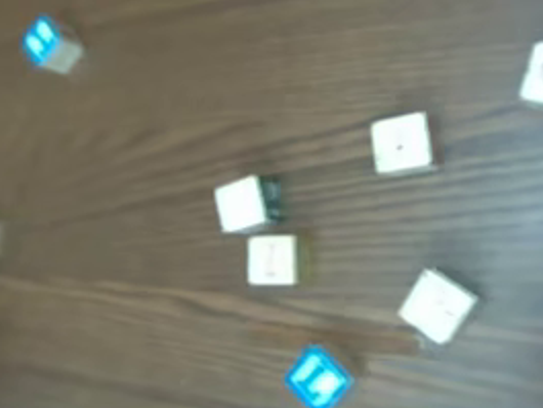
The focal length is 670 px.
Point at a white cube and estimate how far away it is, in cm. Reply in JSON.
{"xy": [437, 306], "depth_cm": 35.9}
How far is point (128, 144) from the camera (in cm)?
52.2
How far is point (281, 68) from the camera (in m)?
0.455
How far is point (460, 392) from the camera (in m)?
0.378
